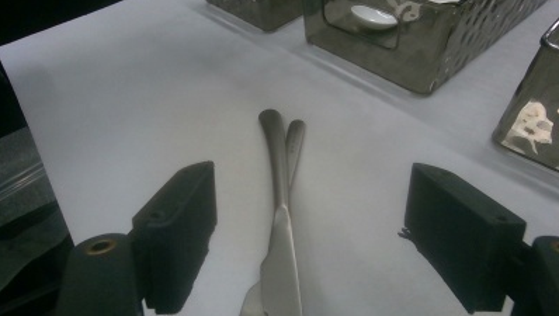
What's nearer the camera in this picture, the steel fork @ x=292, y=142 or the stainless-steel table knife @ x=281, y=271? stainless-steel table knife
What's nearer the camera in this picture, the point at x=410, y=285 or the point at x=353, y=62? point at x=410, y=285
What's nearer the camera in this picture, the point at x=284, y=90 or the point at x=443, y=190? point at x=443, y=190
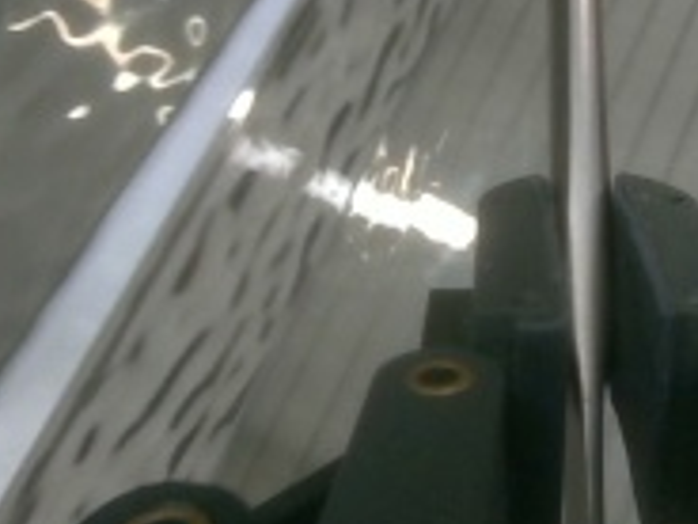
What's nearer the camera in this picture, the point at x=339, y=5 or the point at x=350, y=279? point at x=339, y=5
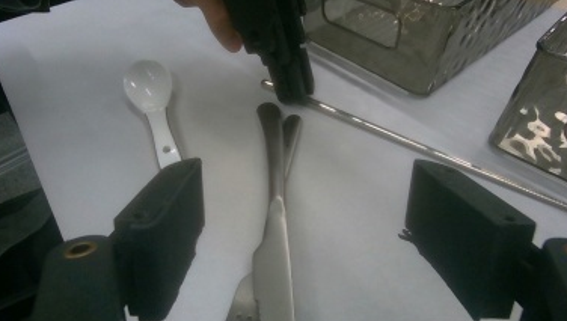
What's nearer the camera in this picture, the point at x=58, y=21 or the knife @ x=273, y=270? knife @ x=273, y=270
